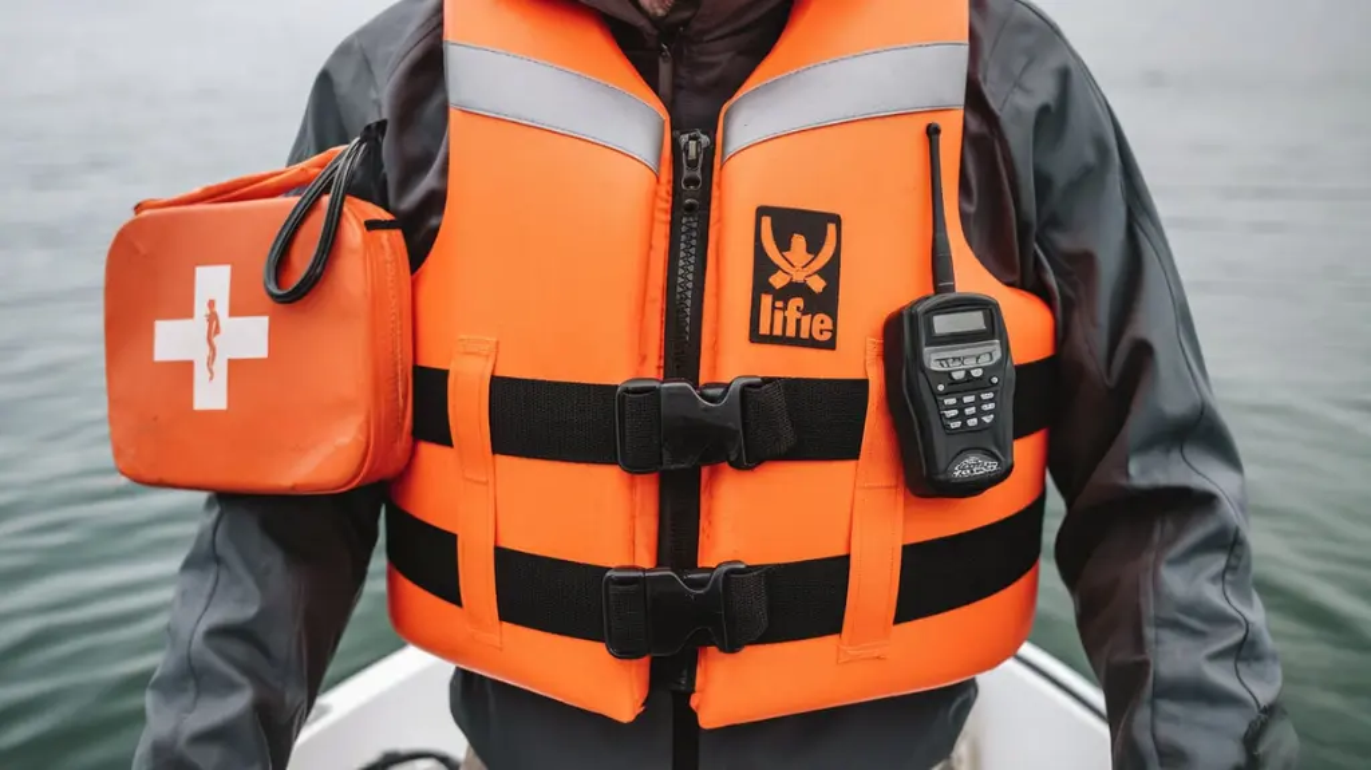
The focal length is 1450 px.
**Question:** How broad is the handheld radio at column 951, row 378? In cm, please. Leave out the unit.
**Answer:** 7.5

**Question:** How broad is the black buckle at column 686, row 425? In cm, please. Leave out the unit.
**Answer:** 5.2

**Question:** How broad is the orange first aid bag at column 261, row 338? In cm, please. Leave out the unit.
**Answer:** 20.2

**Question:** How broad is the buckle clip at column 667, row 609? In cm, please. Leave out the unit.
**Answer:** 5.2

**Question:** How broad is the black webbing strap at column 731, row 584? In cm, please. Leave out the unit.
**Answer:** 4.8

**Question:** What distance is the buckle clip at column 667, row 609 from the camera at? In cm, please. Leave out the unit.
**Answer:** 86.8

